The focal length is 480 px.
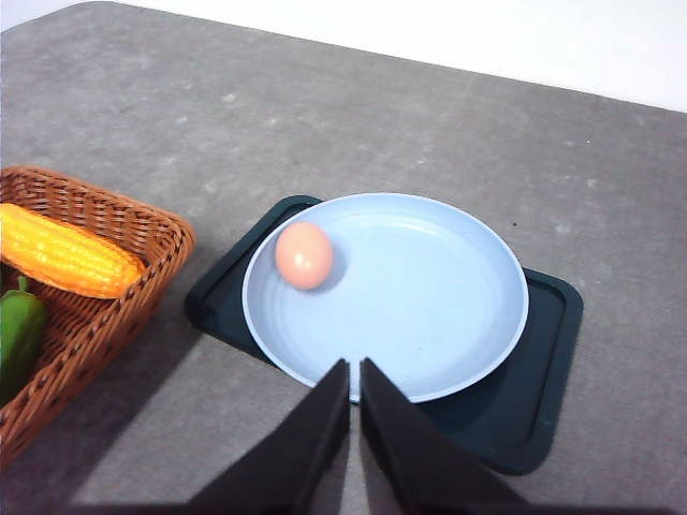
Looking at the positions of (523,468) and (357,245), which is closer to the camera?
(523,468)

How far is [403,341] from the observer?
335 mm

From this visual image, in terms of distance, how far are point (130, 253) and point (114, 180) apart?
0.532 feet

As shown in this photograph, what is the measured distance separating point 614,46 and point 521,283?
40.4cm

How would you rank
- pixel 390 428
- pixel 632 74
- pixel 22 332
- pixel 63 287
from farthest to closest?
pixel 632 74, pixel 63 287, pixel 22 332, pixel 390 428

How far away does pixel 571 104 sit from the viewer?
59.3cm

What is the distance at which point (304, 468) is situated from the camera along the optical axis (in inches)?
2.89

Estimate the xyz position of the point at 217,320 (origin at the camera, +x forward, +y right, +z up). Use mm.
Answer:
(349, -97, -46)

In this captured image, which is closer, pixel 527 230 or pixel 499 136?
pixel 527 230

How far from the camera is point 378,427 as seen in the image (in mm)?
87

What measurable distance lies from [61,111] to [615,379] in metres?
0.621

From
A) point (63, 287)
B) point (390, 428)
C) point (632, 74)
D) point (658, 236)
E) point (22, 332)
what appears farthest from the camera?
point (632, 74)

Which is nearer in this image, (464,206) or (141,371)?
(141,371)

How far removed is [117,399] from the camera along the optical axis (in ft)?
1.021

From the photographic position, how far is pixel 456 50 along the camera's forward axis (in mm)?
651

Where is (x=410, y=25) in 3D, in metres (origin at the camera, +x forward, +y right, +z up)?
(0.656, 0.078, 0.311)

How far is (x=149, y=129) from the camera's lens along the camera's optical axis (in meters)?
0.541

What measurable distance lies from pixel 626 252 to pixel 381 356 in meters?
0.238

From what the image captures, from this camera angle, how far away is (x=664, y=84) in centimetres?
57.7

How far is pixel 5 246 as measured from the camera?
1.123 ft

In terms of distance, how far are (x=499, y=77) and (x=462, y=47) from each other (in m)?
0.064

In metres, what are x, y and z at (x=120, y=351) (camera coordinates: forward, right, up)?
(0.336, -0.160, -0.066)

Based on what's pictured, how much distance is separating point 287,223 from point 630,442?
277 mm
